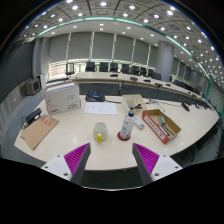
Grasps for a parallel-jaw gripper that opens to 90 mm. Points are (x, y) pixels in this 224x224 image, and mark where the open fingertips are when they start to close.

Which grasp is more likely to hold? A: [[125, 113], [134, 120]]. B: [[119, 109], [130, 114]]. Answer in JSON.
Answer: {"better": "A", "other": "finger_hits_object"}

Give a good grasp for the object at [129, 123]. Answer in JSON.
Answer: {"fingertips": [[124, 113], [135, 119]]}

